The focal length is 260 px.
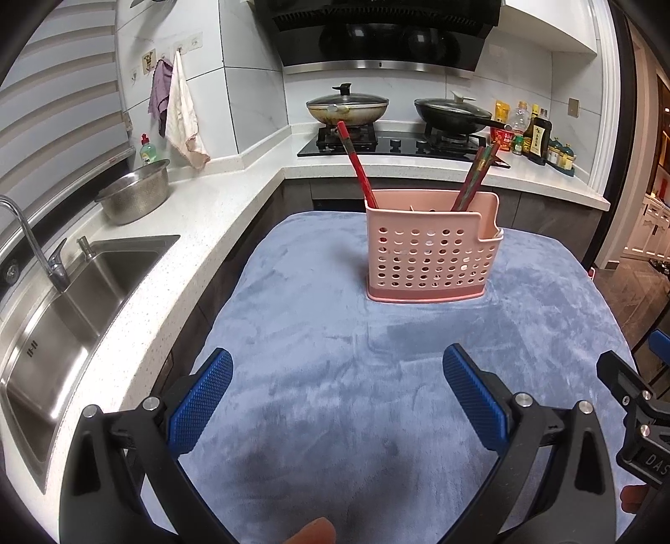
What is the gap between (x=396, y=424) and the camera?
225mm

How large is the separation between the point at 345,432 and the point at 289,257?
0.315m

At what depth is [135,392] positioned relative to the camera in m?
0.218

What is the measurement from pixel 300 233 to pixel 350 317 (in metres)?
0.246

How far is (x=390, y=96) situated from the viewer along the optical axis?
1.009m

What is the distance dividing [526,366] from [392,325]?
0.633 feet

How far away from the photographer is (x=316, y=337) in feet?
1.057

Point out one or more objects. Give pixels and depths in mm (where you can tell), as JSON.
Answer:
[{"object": "pink perforated utensil holder", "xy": [431, 250], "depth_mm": 300}, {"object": "steel sink", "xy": [63, 314]}, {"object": "blue-grey cloth", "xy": [335, 376], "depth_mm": 276}]

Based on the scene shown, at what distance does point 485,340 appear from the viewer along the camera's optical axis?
0.941ft

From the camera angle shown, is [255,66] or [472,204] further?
[255,66]

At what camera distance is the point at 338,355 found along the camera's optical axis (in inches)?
11.75

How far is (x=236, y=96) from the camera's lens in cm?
63.4

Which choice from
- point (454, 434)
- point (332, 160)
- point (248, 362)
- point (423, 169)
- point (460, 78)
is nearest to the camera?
point (454, 434)

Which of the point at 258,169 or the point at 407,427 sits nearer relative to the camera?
the point at 407,427

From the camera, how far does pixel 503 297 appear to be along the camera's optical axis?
33.5cm

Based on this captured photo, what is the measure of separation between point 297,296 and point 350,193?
494 millimetres

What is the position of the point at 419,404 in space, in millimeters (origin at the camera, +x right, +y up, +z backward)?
(90, -142, -239)

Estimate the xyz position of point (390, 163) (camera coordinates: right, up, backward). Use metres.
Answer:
(0.164, 0.318, -0.703)
